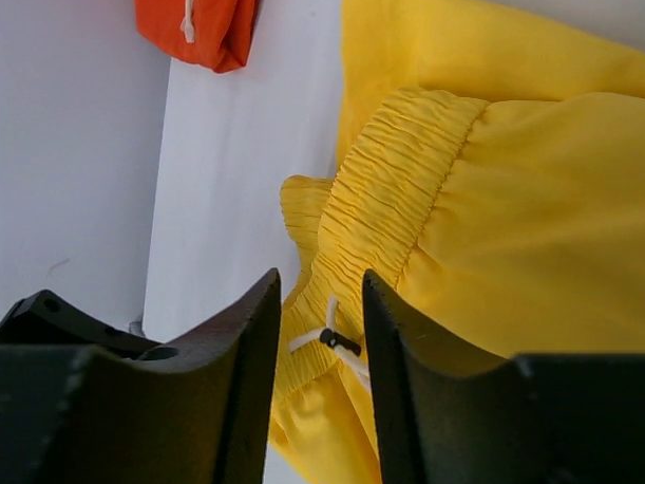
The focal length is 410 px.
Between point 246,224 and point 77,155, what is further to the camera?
point 77,155

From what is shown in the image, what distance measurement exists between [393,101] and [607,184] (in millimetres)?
99

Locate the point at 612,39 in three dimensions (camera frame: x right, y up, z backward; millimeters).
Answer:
(121, 84, -169)

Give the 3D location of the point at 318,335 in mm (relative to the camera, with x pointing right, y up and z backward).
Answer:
(-3, -52, -231)

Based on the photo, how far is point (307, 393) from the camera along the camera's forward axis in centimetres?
24.3

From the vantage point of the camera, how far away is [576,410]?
0.036 m

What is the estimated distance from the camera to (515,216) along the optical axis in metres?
0.166

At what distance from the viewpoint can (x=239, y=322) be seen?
0.099 meters

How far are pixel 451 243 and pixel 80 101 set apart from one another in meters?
0.567

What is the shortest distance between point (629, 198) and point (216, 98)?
0.417 meters

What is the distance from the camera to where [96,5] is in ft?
1.717

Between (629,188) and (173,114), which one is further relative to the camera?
(173,114)

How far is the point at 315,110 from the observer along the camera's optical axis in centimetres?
33.5

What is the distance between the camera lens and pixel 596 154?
14.4 centimetres

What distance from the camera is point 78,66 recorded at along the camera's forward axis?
1.752ft

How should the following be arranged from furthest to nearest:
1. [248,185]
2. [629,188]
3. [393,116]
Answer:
[248,185]
[393,116]
[629,188]

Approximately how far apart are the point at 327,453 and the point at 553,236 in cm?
17.0
